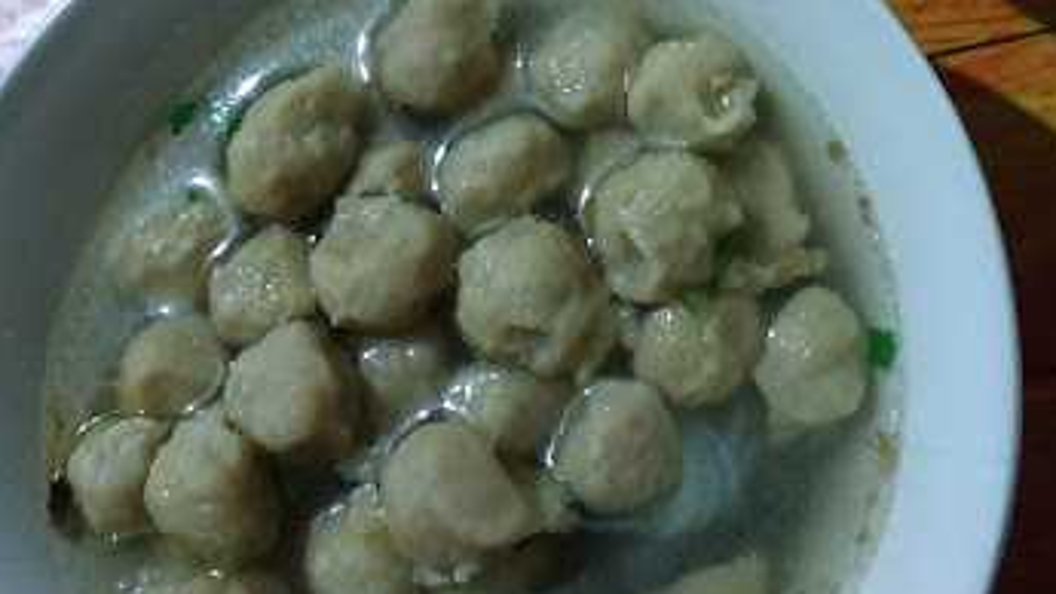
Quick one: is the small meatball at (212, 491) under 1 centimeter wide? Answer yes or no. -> No.
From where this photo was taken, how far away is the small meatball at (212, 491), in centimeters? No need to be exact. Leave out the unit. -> 44
